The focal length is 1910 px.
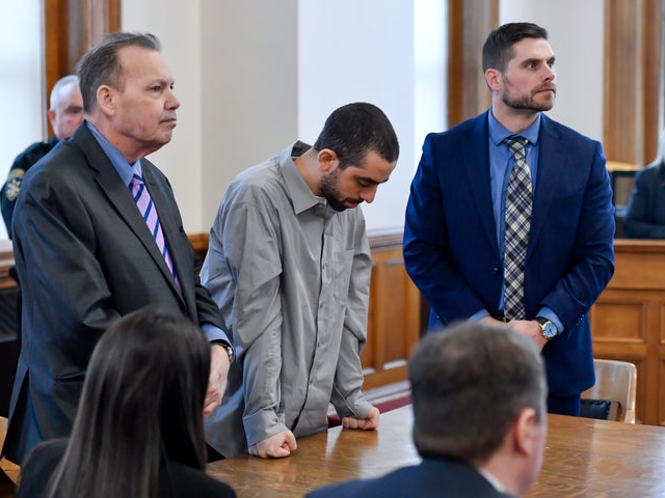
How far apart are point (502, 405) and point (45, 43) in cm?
683

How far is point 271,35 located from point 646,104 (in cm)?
602

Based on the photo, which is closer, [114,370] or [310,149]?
[114,370]

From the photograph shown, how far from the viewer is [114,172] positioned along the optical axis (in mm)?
4417

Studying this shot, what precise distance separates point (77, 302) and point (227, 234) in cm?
71

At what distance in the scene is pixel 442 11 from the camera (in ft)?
43.0

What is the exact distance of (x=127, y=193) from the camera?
14.5 feet

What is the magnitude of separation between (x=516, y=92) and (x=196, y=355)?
2995mm

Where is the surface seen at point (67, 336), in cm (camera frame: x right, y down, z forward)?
(-57, 19, 412)

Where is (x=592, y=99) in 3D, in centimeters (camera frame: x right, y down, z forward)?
(207, -119, 1524)

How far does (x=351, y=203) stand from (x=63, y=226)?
874 mm

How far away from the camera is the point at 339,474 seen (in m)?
4.10

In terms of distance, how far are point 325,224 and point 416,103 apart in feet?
26.3

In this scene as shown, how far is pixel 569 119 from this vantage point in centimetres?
1532

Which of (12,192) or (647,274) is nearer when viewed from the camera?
(12,192)

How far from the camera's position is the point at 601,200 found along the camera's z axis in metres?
5.94

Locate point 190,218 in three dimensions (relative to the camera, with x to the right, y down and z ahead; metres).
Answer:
(-0.74, -0.16, 10.04)

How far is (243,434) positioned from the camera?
476 cm

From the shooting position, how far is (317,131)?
9941mm

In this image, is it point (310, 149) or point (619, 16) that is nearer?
point (310, 149)

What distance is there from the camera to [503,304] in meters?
5.91

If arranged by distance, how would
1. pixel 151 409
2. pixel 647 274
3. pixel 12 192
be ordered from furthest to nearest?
pixel 647 274 → pixel 12 192 → pixel 151 409

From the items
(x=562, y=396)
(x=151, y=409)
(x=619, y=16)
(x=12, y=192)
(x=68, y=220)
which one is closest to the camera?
(x=151, y=409)
